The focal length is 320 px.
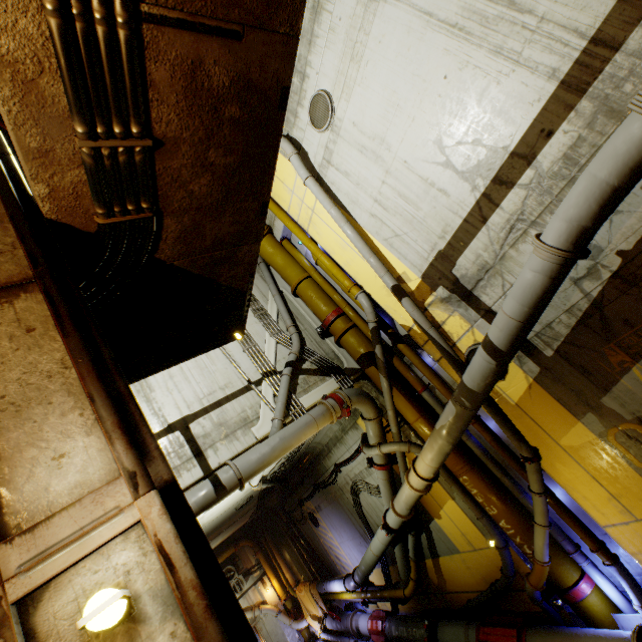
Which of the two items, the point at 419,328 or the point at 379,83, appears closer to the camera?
the point at 379,83

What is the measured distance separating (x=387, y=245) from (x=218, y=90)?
531 cm

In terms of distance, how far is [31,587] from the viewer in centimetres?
112

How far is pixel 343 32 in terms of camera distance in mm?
6297

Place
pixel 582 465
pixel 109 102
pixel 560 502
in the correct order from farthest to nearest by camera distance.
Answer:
pixel 560 502, pixel 582 465, pixel 109 102

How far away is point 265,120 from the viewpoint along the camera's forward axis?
2.87m

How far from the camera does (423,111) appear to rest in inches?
224

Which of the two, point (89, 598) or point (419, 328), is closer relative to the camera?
point (89, 598)

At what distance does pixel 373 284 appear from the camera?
796cm

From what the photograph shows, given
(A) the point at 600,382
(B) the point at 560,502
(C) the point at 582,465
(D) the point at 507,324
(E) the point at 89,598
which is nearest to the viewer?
(E) the point at 89,598

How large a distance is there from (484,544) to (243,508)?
10180 mm

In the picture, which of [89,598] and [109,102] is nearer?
[89,598]

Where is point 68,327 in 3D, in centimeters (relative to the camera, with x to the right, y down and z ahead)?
(-137, 4, 174)

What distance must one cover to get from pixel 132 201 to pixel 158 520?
92.2 inches

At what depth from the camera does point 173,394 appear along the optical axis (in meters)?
7.49

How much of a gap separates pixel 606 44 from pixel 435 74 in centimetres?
226

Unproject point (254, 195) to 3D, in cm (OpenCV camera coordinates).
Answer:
(-71, -133, 340)

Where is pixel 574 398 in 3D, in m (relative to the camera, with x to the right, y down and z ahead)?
(4.31, 1.32, 5.46)

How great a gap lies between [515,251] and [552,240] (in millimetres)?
1514

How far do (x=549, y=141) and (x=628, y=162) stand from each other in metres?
1.64

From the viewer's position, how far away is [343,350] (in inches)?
381

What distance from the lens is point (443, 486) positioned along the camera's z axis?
8555 millimetres

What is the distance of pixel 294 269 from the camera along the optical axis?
33.2ft
